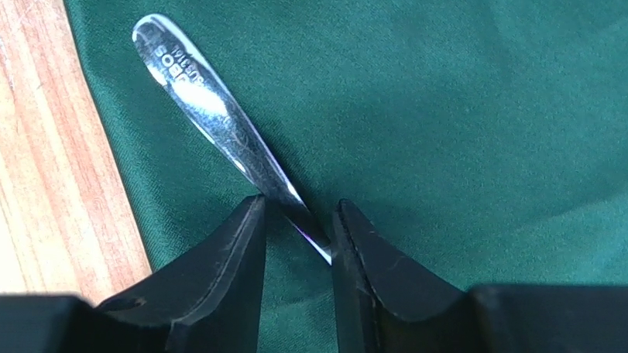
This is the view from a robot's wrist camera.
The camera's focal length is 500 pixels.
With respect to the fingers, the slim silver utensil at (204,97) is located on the left.
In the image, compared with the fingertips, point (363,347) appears lower.
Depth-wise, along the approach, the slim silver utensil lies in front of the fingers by 2 centimetres.
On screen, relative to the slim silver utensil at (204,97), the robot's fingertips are lower.
